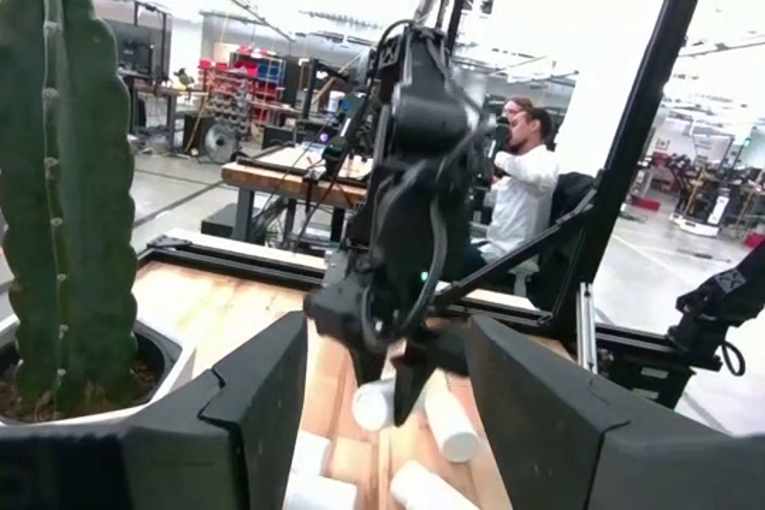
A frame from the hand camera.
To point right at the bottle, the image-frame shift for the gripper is down.
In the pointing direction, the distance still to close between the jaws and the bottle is 23 cm.
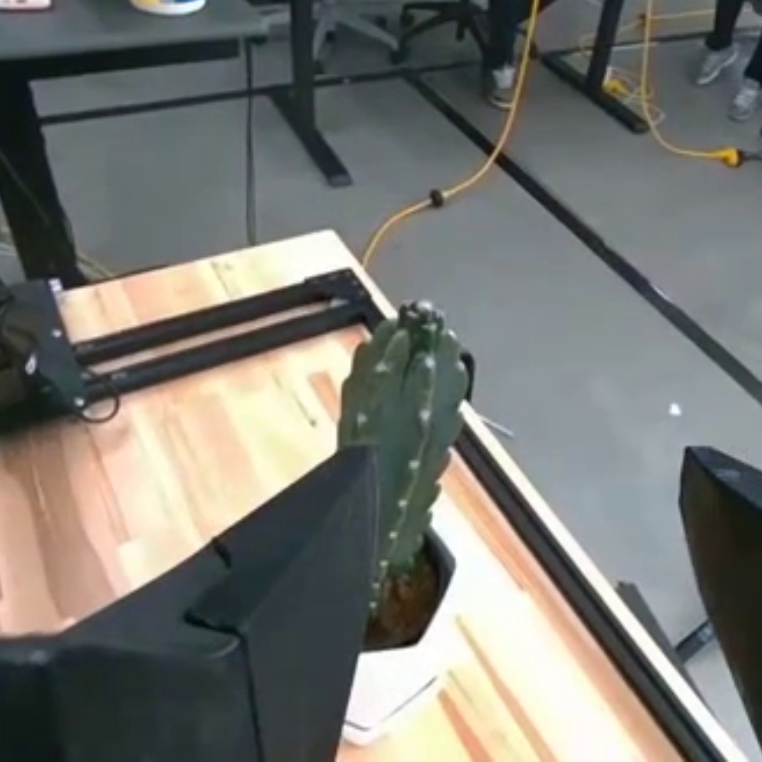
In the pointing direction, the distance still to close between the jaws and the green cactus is 23 cm.
